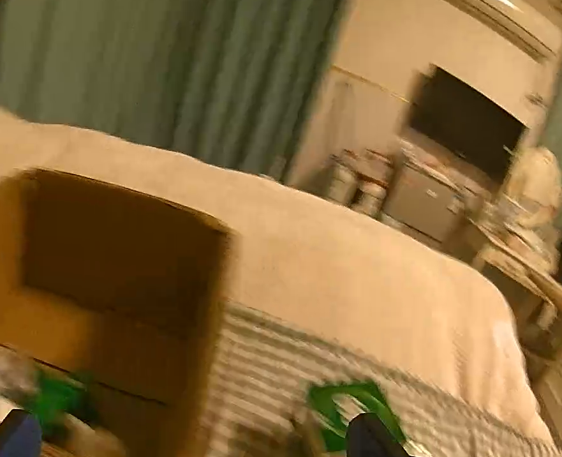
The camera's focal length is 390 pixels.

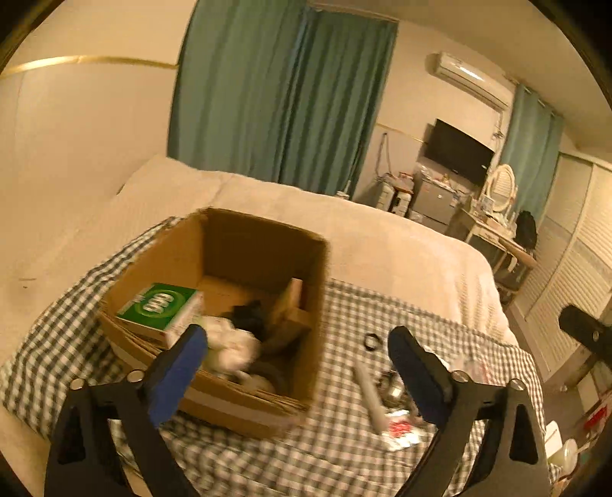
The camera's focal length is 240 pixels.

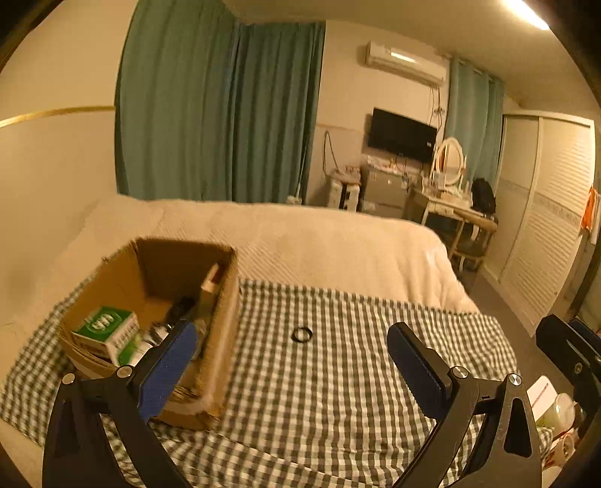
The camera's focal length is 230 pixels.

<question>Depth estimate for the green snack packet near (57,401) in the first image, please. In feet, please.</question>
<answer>~0.7 feet</answer>
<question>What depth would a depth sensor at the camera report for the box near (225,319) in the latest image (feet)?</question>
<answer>~1.0 feet</answer>
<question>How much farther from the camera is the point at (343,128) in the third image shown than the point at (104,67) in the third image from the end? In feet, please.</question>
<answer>1.7 feet</answer>
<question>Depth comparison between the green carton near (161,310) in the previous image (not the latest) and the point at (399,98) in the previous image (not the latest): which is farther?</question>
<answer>The point at (399,98) in the previous image (not the latest)</answer>
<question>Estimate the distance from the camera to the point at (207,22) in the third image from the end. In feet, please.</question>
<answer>~7.2 feet</answer>
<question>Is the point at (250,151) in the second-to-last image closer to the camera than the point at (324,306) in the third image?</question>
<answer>Nope</answer>
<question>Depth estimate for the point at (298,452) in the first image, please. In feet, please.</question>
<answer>~1.0 feet</answer>
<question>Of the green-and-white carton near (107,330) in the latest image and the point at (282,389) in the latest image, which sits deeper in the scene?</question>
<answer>The point at (282,389) in the latest image</answer>
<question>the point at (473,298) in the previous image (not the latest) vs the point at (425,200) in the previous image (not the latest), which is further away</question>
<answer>The point at (425,200) in the previous image (not the latest)</answer>
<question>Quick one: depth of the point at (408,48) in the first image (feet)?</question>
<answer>~7.0 feet</answer>
